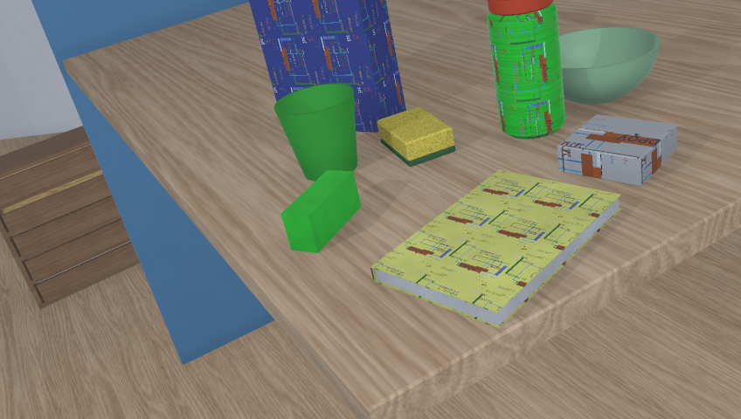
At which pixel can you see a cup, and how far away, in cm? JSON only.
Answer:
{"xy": [321, 129], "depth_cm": 75.4}

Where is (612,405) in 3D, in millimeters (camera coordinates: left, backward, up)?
(-518, -1566, -419)

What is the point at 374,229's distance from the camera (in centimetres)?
68.3

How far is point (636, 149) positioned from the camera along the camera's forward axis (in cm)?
65.8

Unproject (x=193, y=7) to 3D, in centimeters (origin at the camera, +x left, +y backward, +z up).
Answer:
(40.6, -168.2, 46.4)

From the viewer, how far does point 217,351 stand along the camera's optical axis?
2.01 meters

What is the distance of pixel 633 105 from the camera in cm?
80.9

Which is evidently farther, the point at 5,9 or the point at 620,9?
the point at 5,9

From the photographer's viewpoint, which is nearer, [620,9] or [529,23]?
[529,23]

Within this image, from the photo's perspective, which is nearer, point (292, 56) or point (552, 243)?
point (552, 243)

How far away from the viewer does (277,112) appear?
76.5cm

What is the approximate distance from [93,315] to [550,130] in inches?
74.74

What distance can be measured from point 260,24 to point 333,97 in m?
0.15

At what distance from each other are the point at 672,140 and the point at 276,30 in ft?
1.53

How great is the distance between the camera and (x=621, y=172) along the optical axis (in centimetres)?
66.2

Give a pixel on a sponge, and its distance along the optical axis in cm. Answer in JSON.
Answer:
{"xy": [416, 136], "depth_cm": 77.8}

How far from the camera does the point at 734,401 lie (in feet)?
4.96

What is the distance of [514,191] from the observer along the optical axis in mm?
662

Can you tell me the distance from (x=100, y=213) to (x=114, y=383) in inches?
25.68
